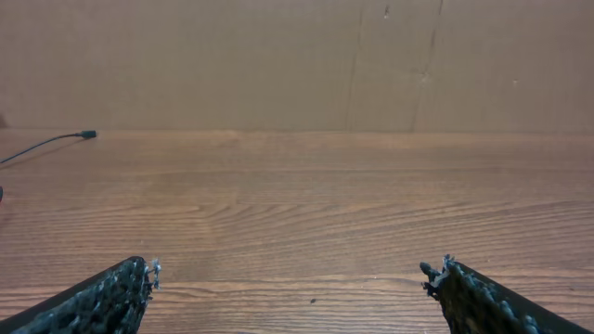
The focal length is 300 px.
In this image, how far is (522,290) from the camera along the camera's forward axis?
29.8 centimetres

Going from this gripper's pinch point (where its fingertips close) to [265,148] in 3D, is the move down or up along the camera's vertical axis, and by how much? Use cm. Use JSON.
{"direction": "up", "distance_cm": 6.8}

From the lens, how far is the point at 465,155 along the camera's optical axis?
557mm

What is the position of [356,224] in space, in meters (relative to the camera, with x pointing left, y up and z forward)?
(-0.073, -0.070, 0.376)

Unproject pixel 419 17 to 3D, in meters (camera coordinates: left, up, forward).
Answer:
(-0.218, 0.272, 0.541)

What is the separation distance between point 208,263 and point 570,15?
0.753 m

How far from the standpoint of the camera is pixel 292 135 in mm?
601

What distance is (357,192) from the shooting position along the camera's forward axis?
438 mm

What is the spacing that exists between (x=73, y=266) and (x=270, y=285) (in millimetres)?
201

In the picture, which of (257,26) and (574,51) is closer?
(257,26)

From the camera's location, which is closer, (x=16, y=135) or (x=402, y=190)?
(x=402, y=190)

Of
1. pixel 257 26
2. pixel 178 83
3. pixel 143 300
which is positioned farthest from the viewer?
pixel 178 83

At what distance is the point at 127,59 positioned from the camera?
0.540 metres

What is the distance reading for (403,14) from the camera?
1.762 feet

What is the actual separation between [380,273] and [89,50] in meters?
0.594

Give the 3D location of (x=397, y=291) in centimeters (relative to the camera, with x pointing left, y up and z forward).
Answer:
(-9.7, -12.1, 29.2)

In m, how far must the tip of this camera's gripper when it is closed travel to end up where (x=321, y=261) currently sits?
0.238

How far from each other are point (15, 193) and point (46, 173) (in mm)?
55

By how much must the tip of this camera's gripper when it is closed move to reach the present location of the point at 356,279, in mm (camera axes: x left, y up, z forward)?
(-60, -79, 207)

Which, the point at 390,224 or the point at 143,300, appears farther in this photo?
the point at 390,224

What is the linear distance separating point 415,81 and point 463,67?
97 millimetres

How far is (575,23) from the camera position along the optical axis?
0.566 metres

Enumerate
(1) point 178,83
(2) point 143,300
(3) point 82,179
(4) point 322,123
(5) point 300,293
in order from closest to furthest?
(2) point 143,300
(5) point 300,293
(3) point 82,179
(1) point 178,83
(4) point 322,123

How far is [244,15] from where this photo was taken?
0.520 meters

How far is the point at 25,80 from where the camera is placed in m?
0.544

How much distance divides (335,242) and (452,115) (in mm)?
453

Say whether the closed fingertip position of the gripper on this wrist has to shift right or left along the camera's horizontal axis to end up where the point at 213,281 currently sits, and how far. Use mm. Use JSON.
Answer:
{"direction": "left", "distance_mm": 82}
